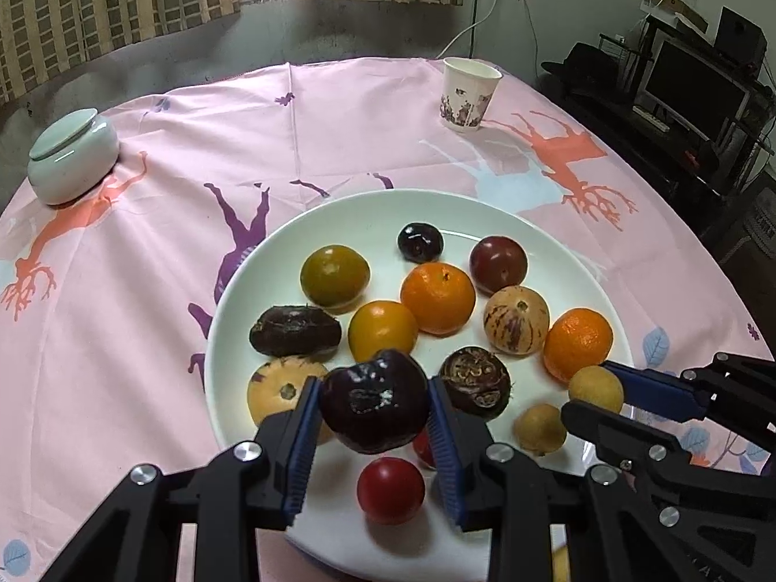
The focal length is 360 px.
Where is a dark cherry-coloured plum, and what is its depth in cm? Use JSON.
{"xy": [418, 239], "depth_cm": 24.1}
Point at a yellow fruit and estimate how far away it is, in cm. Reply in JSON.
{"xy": [595, 385], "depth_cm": 12.5}
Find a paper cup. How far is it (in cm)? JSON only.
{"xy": [470, 82], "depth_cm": 34.1}
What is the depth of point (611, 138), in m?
0.82
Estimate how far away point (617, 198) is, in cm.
32.1
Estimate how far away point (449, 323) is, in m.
0.21
